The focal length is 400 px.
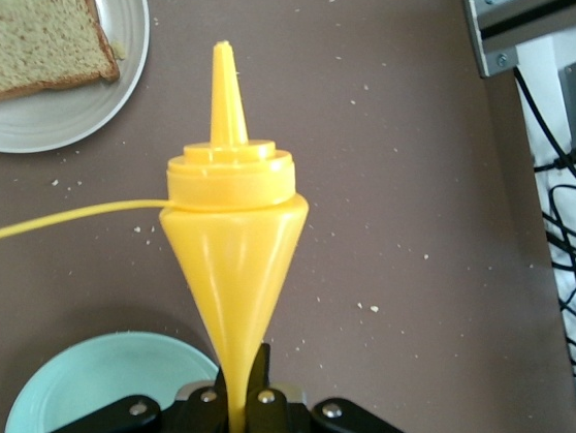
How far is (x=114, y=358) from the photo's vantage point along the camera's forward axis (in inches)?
13.73

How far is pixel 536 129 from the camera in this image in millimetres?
436

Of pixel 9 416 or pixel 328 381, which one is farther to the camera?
pixel 328 381

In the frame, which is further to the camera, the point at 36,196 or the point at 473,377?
the point at 473,377

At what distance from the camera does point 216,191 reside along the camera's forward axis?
0.112 m

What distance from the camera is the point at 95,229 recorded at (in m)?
0.338

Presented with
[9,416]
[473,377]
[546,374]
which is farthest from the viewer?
[546,374]

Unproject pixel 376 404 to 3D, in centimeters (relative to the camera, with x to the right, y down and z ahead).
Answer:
(9.7, 20.8, 43.9)

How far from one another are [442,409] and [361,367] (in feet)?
0.409

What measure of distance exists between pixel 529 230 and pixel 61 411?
51.3cm

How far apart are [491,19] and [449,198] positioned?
174mm

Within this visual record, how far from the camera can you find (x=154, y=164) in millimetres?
343

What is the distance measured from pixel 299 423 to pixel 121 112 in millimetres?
300

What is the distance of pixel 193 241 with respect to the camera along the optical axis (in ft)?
0.369

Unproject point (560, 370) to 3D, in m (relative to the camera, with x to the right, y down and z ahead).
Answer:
(0.340, 0.193, 0.503)

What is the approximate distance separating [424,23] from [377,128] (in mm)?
109

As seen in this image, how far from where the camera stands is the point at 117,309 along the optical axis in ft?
1.152

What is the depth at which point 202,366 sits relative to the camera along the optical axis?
14.33 inches

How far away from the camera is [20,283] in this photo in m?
0.328

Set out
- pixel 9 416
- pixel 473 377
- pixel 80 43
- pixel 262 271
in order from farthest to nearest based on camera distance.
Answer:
pixel 473 377
pixel 9 416
pixel 80 43
pixel 262 271

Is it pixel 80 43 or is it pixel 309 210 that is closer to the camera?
pixel 80 43

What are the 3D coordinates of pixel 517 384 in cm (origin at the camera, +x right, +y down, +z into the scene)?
(28.0, 20.6, 48.9)

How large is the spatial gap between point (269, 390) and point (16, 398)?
33.9 cm
